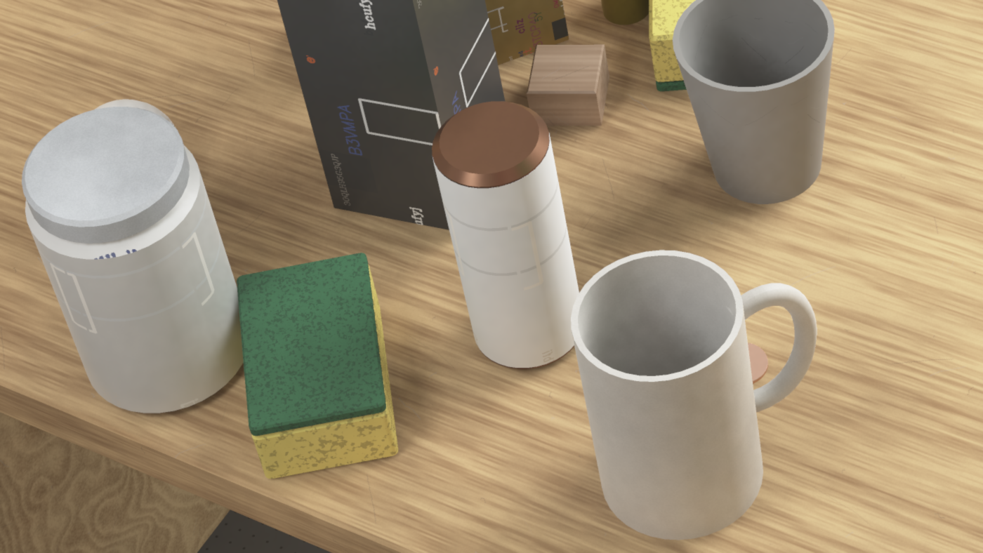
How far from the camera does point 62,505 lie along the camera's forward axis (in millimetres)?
2158

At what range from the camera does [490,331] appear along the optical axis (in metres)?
1.344

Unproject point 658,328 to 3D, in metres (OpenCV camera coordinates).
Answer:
(0.075, 0.023, 1.283)

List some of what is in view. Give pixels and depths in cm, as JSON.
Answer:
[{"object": "mug", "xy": [691, 417], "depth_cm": 122.1}, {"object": "jar", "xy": [135, 258], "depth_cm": 129.1}]

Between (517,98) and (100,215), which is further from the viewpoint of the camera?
(517,98)

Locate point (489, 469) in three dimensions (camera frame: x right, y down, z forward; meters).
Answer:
(-0.001, 0.089, 1.325)

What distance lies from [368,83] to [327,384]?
0.149m

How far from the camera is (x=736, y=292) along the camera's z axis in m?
1.227

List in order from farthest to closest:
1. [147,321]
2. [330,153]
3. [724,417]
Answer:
[330,153] → [147,321] → [724,417]

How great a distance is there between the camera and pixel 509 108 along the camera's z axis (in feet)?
4.229

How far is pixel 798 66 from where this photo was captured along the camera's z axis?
4.616 ft

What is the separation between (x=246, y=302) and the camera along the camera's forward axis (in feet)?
4.474

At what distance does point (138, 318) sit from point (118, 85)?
0.251 meters

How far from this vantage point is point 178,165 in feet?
4.243

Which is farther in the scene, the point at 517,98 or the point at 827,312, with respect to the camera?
the point at 517,98

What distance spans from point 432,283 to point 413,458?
0.109 meters

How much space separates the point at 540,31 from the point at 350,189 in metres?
0.142

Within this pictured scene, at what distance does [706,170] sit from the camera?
143.1 centimetres
